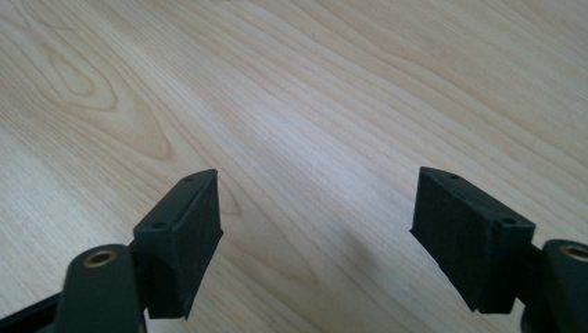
farther object (the point at (431, 70) | the point at (516, 199))	point at (431, 70)
viewer distance to the point at (126, 86) (inches)	6
the point at (368, 15) or the point at (139, 142) nearer camera	point at (139, 142)
the point at (33, 85) camera range (inches)	5
the point at (275, 244) range from camera (inches)	5
